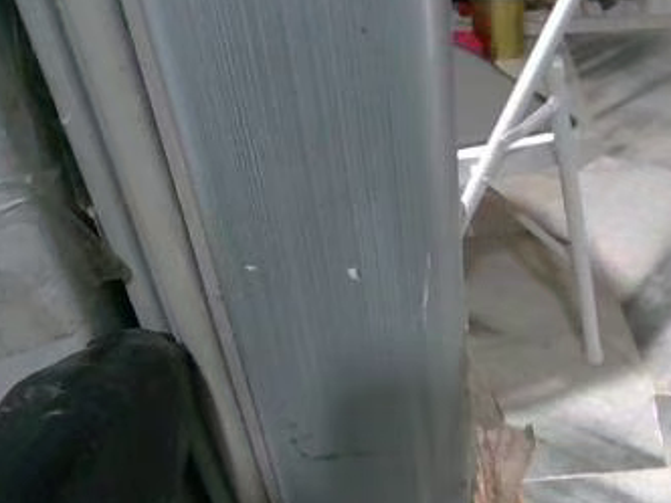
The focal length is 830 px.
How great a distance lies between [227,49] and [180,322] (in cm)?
3.5

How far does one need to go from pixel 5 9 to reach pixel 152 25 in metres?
0.018

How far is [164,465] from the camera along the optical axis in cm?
9.3

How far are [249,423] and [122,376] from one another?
27 mm

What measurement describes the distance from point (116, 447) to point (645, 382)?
1.084 metres

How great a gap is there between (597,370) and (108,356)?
1079mm

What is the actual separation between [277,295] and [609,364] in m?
1.081

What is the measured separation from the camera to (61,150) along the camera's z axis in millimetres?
95

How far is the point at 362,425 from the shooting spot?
0.355 ft

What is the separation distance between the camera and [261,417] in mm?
107

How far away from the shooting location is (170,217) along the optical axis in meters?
0.093

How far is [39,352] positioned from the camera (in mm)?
106

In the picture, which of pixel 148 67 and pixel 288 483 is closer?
pixel 148 67

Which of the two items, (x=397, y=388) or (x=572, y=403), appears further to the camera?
(x=572, y=403)

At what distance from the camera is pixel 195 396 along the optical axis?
10.7cm

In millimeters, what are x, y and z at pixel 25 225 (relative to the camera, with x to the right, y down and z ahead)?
(-35, -3, 97)

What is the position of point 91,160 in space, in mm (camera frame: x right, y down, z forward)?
(-25, -9, 90)

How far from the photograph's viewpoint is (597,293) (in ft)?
4.029

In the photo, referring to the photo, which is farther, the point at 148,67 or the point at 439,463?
the point at 439,463

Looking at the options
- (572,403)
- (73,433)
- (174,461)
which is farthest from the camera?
(572,403)

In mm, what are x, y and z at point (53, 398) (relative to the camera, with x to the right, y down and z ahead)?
(-26, 14, 78)

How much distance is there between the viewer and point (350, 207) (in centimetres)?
9.1

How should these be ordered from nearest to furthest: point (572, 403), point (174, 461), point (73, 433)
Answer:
point (73, 433)
point (174, 461)
point (572, 403)
